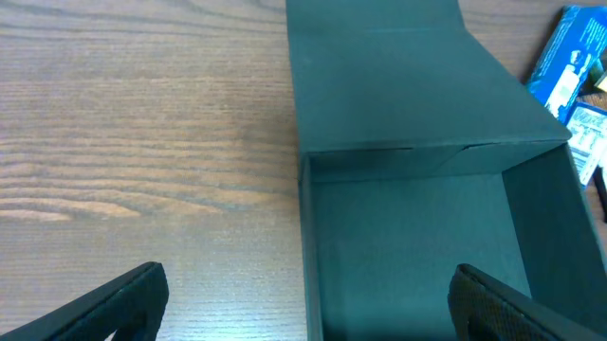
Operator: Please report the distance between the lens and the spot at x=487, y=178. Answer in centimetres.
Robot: about 29.6 centimetres
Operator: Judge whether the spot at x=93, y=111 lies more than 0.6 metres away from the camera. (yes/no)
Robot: no
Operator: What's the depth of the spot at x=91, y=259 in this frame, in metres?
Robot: about 0.261 metres
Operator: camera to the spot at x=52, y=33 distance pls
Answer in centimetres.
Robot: about 32.5 centimetres
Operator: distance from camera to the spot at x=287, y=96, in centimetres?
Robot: about 31.5 centimetres
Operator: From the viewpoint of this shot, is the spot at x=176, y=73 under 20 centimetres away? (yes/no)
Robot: no
